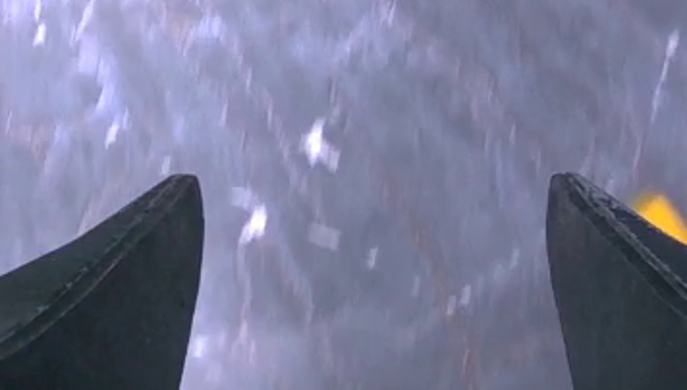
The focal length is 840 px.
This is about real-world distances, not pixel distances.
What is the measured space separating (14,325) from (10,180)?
0.14 meters

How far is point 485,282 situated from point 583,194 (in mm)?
84

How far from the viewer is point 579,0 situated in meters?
0.20

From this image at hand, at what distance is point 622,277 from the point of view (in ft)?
0.34

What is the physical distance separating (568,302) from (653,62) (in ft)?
0.31

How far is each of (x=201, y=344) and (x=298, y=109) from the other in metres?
0.06

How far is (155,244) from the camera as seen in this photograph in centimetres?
12.0

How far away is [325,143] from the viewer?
8.21 inches

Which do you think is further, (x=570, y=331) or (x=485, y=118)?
(x=485, y=118)

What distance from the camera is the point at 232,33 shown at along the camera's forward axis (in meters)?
0.21

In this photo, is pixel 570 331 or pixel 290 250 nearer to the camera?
pixel 570 331

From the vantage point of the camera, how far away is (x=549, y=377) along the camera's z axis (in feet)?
0.69

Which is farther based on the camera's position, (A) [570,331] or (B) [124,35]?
(B) [124,35]

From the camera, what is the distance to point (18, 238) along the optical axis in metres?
0.21

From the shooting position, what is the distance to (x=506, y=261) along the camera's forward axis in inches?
8.20

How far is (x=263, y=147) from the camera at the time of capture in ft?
0.69

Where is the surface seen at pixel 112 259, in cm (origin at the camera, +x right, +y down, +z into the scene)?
(-2.8, 0.8, 10.4)

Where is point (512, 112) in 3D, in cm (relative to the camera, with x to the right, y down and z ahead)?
(4.2, -2.1, 20.5)

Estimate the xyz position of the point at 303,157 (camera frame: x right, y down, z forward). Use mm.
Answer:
(-9, -10, 209)

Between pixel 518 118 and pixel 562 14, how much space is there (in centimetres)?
2.8

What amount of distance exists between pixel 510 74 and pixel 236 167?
0.07 meters
